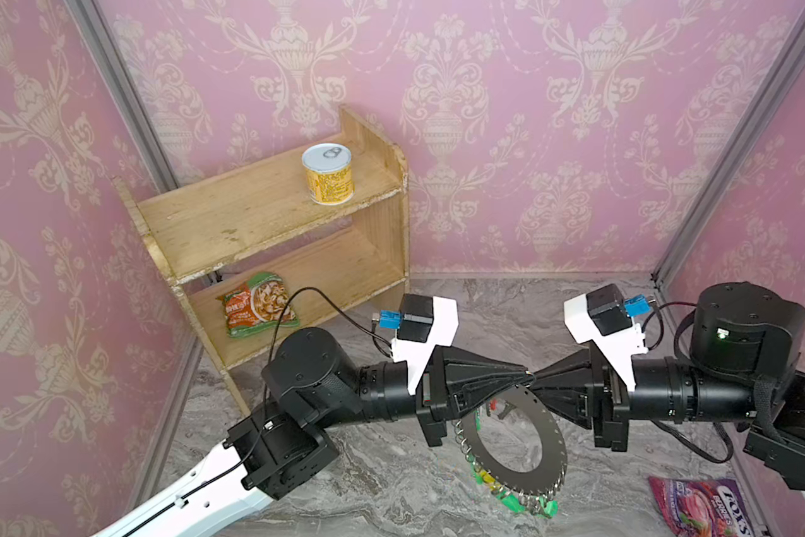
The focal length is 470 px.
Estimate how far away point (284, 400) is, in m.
0.39
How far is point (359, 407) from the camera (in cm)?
44.6
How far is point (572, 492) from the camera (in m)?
0.87
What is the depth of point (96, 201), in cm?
83.1
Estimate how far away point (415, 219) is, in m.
1.14
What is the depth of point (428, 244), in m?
1.19
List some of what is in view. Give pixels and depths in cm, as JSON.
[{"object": "yellow tin can", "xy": [329, 168], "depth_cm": 70.4}]
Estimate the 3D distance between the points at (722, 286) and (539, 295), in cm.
82.4
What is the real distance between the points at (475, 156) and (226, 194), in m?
0.52
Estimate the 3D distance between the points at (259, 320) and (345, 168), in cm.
32.6
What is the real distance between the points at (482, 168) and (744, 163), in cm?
54.1
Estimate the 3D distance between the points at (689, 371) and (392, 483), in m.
0.60
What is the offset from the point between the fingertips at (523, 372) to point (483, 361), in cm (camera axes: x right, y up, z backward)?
-3.8, 1.1, 0.6
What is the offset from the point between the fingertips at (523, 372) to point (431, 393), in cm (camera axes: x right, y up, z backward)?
-8.9, -1.5, 3.4
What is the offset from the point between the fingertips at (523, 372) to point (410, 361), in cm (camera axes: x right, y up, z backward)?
-10.7, 1.1, -0.2
